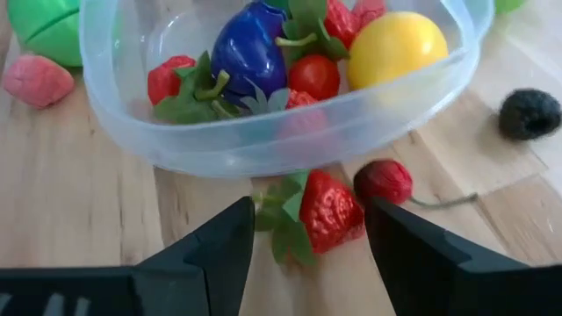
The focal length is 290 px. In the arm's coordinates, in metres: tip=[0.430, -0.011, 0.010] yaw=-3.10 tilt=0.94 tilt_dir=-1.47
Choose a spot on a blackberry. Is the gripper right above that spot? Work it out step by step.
Blackberry: at (529, 114)
Where the gripper would land: (313, 208)
Gap right in the image ≈ 0.100 m
Gap up in the image ≈ 0.043 m
Image right, in the arm's axes = (cos(yaw), sin(yaw)) = (cos(-3.10), sin(-3.10)) = (-0.999, -0.042)
Image up, in the arm's axes = (-sin(yaw), cos(yaw)) = (0.042, -0.999)
Move = gap right × image right + gap up × image up = 0.100 × (-0.999, -0.042) + 0.043 × (0.042, -0.999) = (-0.098, -0.047) m
New position = tip + move = (0.430, -0.011) + (-0.098, -0.047) = (0.332, -0.058) m
Distance to move = √((-0.098)² + (-0.047)²) = 0.109 m
Lined up (within 0.02 m)? 0.109 ≥ 0.02, so no
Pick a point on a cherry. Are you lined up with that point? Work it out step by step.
Cherry: at (385, 183)
Where the gripper would land: (313, 208)
Gap right in the image ≈ 0.029 m
Gap up in the image ≈ 0.010 m
Image right, in the arm's axes = (cos(yaw), sin(yaw)) = (cos(-3.10), sin(-3.10)) = (-0.999, -0.042)
Image up, in the arm's axes = (-sin(yaw), cos(yaw)) = (0.042, -0.999)
Move = gap right × image right + gap up × image up = 0.029 × (-0.999, -0.042) + 0.010 × (0.042, -0.999) = (-0.029, -0.011) m
New position = tip + move = (0.430, -0.011) + (-0.029, -0.011) = (0.401, -0.022) m
Distance to move = √((-0.029)² + (-0.011)²) = 0.031 m
Lined up (within 0.02 m)? 0.031 ≥ 0.02, so no
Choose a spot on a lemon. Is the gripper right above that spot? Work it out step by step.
Lemon: at (392, 44)
Where the gripper would land: (313, 208)
Gap right in the image ≈ 0.034 m
Gap up in the image ≈ 0.057 m
Image right, in the arm's axes = (cos(yaw), sin(yaw)) = (cos(-3.10), sin(-3.10)) = (-0.999, -0.042)
Image up, in the arm's axes = (-sin(yaw), cos(yaw)) = (0.042, -0.999)
Move = gap right × image right + gap up × image up = 0.034 × (-0.999, -0.042) + 0.057 × (0.042, -0.999) = (-0.032, -0.058) m
New position = tip + move = (0.430, -0.011) + (-0.032, -0.058) = (0.398, -0.069) m
Distance to move = √((-0.032)² + (-0.058)²) = 0.066 m
Lined up (within 0.02 m)? 0.066 ≥ 0.02, so no
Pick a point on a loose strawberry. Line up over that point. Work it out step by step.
Loose strawberry: at (325, 215)
Where the gripper would land: (313, 208)
Gap right in the image ≈ 0.004 m
Gap up in the image ≈ -0.003 m
Image right, in the arm's axes = (cos(yaw), sin(yaw)) = (cos(-3.10), sin(-3.10)) = (-0.999, -0.042)
Image up, in the arm's axes = (-sin(yaw), cos(yaw)) = (0.042, -0.999)
Move = gap right × image right + gap up × image up = 0.004 × (-0.999, -0.042) + (-0.003) × (0.042, -0.999) = (-0.004, 0.003) m
New position = tip + move = (0.430, -0.011) + (-0.004, 0.003) = (0.426, -0.008) m
Distance to move = √((-0.004)² + 0.003²) = 0.005 m
Lined up before the move (within 0.02 m)? 0.005 < 0.02, so yes
